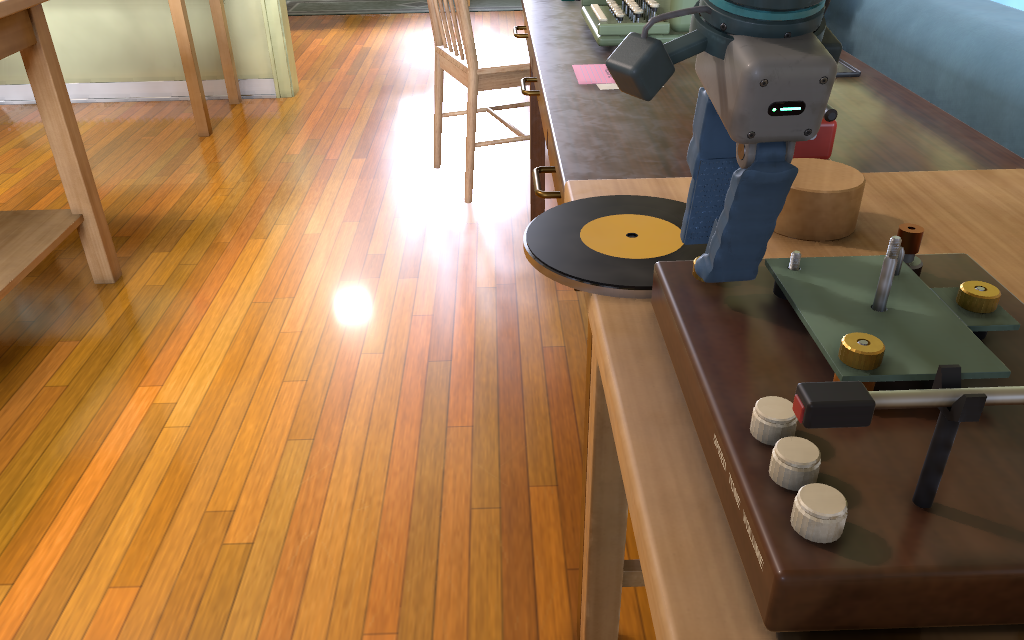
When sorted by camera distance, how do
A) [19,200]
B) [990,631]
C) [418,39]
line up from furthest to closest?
[418,39]
[19,200]
[990,631]

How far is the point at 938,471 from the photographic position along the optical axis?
339 mm

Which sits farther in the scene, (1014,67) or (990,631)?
(1014,67)

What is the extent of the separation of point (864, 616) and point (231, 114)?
387.3cm

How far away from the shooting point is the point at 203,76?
393.5 cm

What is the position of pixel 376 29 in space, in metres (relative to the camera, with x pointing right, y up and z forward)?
(-0.902, 1.935, 5.368)

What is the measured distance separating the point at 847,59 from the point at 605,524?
993 mm

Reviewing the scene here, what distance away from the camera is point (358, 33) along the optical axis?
17.282 feet

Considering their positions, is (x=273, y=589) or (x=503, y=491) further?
(x=503, y=491)

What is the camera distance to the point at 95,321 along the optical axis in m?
2.152

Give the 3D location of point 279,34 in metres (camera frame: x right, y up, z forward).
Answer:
(-1.105, 1.357, 3.830)

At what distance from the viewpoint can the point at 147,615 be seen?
1331 millimetres

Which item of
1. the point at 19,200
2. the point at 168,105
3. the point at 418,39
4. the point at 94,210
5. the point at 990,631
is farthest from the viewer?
the point at 418,39

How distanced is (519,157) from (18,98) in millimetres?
2604

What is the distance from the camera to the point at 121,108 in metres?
3.873

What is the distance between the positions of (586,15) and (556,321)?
0.767m

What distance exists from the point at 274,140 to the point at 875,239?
123.01 inches

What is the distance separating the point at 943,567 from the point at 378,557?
1.223 metres

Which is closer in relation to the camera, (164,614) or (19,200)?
(164,614)

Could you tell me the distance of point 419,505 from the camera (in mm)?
1539

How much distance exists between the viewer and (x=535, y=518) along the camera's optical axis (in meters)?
1.505

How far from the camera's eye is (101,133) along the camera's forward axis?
3544 mm

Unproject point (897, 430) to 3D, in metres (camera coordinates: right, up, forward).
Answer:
(0.190, -0.054, 0.397)
